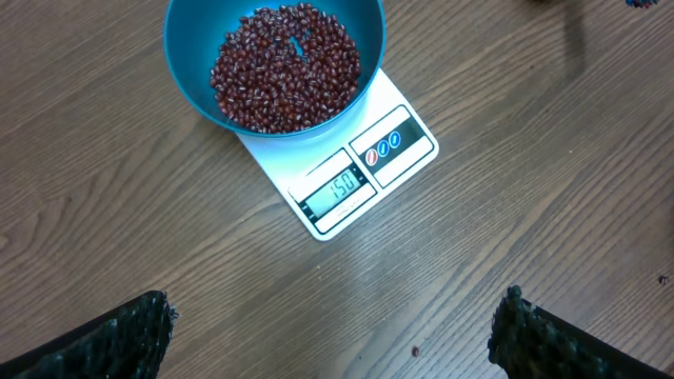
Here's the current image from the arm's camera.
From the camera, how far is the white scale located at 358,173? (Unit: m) approximately 0.331 meters
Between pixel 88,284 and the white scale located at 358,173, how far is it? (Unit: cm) approximately 28.4 centimeters
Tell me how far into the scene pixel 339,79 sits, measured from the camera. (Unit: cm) approximately 30.3 centimeters
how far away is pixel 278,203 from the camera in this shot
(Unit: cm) approximately 34.4 centimeters
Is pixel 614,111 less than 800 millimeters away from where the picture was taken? yes
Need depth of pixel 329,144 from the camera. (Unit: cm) approximately 33.0 centimeters
